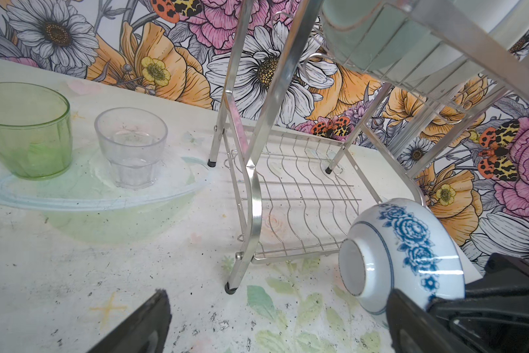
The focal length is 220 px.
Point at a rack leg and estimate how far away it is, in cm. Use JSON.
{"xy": [371, 112], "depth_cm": 48.1}
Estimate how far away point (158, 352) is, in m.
0.084
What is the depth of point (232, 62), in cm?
31.8
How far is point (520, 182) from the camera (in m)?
0.572
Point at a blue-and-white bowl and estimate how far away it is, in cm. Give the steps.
Location: (397, 251)
Endpoints: (342, 280), (452, 239)
Span in the image = √((452 - 342)² + (280 - 239)²) = 117 px
Physical span ≈ 9.6 cm
Distance from the camera = focal length × physical span / span in the image = 220 × 9.6 / 117 = 18.1 cm
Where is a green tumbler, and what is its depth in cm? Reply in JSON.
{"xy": [23, 126], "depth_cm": 23.5}
